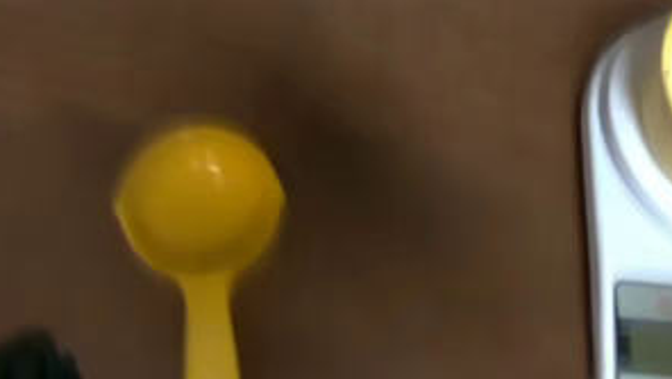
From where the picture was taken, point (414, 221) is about 14.2in away.
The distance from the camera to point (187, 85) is 14.8in.
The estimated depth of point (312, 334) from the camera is 13.3in.
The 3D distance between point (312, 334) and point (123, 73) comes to 6.2in.
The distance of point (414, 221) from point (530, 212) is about 2.4in.
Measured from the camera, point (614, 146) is 14.0in away.
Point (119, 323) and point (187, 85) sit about 4.6in from each other.
